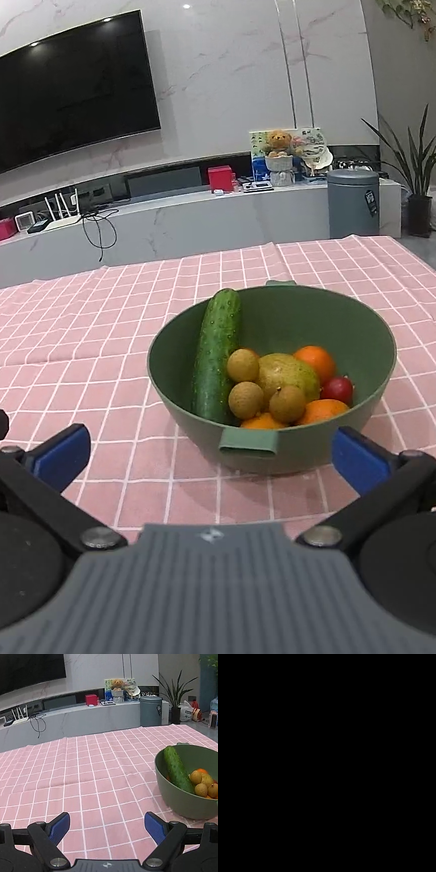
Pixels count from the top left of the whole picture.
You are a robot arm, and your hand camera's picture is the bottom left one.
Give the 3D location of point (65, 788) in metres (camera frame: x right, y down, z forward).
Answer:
(-0.106, 0.062, 0.380)

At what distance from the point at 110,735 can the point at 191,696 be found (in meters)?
2.081

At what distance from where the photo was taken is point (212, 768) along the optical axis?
1.100ft

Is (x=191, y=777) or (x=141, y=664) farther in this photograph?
(x=141, y=664)

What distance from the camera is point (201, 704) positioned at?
7.011 ft

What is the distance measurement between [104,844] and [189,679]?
2434 millimetres

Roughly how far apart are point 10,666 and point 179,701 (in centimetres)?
208.6

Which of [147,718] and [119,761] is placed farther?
[147,718]

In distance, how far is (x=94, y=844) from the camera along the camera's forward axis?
0.808 feet

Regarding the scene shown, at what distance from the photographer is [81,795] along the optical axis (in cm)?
35.7

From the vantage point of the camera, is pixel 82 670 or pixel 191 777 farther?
pixel 82 670

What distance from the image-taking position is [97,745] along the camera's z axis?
1.916ft

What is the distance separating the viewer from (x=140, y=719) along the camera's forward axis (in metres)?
1.742

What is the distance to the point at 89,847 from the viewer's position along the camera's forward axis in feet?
0.791

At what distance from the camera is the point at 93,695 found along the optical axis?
181.3 centimetres

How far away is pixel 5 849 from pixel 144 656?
219.9 centimetres

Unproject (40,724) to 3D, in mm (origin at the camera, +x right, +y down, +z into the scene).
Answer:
(-737, -423, 1622)
